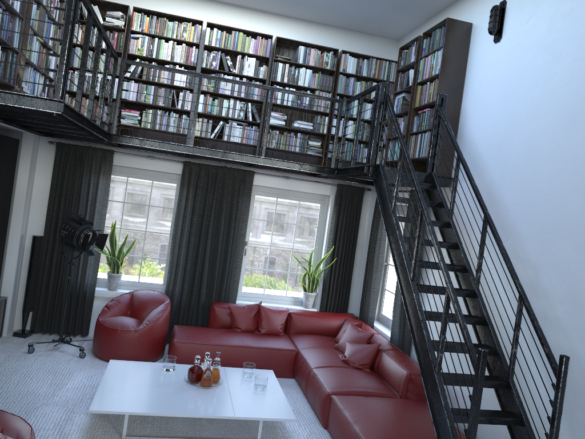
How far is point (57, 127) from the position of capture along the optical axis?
195 inches

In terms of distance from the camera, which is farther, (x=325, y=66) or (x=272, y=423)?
(x=325, y=66)

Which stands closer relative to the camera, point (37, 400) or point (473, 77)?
point (37, 400)

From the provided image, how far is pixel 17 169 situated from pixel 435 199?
475 centimetres

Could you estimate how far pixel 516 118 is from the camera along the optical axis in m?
4.34

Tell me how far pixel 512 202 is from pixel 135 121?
14.4 feet

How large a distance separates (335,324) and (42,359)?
137 inches

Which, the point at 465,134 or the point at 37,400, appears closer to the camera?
the point at 37,400

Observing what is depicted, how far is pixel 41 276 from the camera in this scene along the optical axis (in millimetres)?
6244

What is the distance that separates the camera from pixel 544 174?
3901mm

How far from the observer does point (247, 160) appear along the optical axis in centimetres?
589

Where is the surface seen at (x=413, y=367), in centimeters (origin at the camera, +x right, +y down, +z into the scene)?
(119, 165, 497)

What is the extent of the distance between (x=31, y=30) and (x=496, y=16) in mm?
4264

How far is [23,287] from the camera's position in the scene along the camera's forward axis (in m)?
6.28

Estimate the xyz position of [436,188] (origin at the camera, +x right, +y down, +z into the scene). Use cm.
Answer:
(141, -11, 496)

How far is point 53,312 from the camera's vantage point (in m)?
6.24

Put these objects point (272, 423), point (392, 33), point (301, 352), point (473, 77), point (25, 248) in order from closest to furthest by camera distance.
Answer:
point (272, 423)
point (473, 77)
point (301, 352)
point (25, 248)
point (392, 33)

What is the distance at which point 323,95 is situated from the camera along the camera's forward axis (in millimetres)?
6738

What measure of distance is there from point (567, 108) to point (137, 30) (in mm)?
4858

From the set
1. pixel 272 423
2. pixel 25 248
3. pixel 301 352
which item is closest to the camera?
pixel 272 423

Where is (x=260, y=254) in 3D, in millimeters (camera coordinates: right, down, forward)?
(-449, 771, 7038)

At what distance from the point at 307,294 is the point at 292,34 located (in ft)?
11.7

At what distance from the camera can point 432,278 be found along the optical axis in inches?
211
